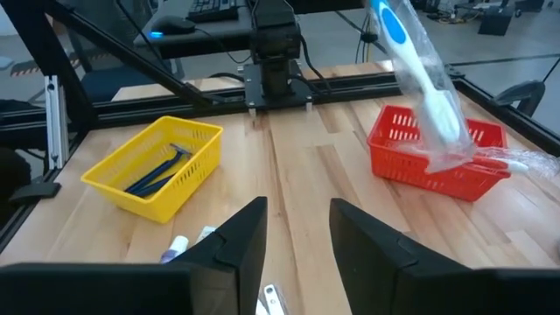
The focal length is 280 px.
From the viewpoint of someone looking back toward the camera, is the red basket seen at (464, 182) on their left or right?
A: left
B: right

A

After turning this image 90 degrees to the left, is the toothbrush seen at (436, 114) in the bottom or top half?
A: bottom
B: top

B

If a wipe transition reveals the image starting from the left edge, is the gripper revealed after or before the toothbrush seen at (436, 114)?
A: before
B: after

A

